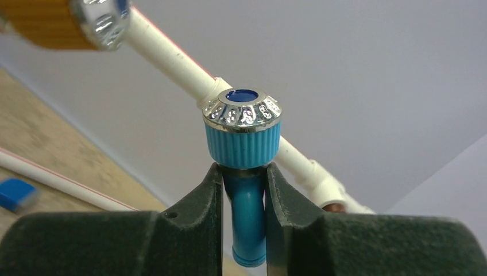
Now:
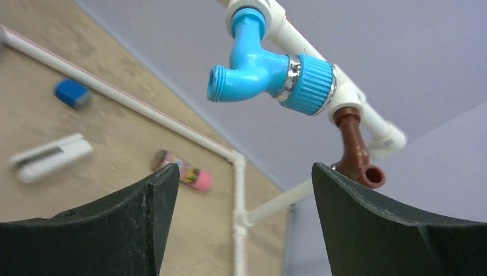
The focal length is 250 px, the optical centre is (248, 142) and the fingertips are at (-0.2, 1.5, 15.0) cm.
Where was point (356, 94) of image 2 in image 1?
[337, 188]
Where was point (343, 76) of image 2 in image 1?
[323, 172]
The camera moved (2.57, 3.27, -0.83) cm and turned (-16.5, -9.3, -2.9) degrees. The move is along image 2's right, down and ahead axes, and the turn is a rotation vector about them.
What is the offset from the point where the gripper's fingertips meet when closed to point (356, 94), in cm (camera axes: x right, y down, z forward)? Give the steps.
Match in image 1: (337, 188)
Lens distortion: small
With the camera's turn undone = (337, 188) rotated by (16.5, 9.3, 2.9) degrees = (384, 122)
Disparity in x = 384 − 356 = 28 px
Pixels from centre = 384 − 248 = 136 px
Depth = (focal length × move right − pixels from centre × move ahead) ÷ disparity = (250 × 2.57 − 136 × (-0.83)) ÷ 28 = (642.5 − (-112.88)) ÷ 28 = 755.38 ÷ 28 = 27.0 cm
Right of the camera = (x − centre x) × depth ÷ focal length = (356 − 248) × 27.0 ÷ 250 = 11.7 cm
Down from the camera = (y − centre y) × depth ÷ focal length = (94 − 142) × 27.0 ÷ 250 = -5.2 cm
Offset = (right, down, depth) − fingertips = (11.7, -5.2, 27.0) − (-0.2, 1.5, 15.0) = (11.9, -6.7, 12.0) cm
If I closed now, would that point be between the fingertips? no
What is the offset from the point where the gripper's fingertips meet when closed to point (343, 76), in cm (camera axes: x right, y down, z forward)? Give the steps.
Match in image 1: (323, 172)
Lens distortion: small
With the camera's turn undone = (323, 172) rotated by (16.5, 9.3, 2.9) degrees = (371, 104)
Disparity in x = 371 − 343 = 28 px
Pixels from centre = 371 − 248 = 123 px
Depth = (focal length × move right − pixels from centre × move ahead) ÷ disparity = (250 × 2.57 − 123 × (-0.83)) ÷ 28 = (642.5 − (-102.09)) ÷ 28 = 744.59 ÷ 28 = 26.6 cm
Right of the camera = (x − centre x) × depth ÷ focal length = (343 − 248) × 26.6 ÷ 250 = 10.1 cm
Down from the camera = (y − centre y) × depth ÷ focal length = (76 − 142) × 26.6 ÷ 250 = -7.0 cm
Offset = (right, down, depth) − fingertips = (10.1, -7.0, 26.6) − (-0.2, 1.5, 15.0) = (10.3, -8.5, 11.6) cm
If I closed now, would that point be between the fingertips? no
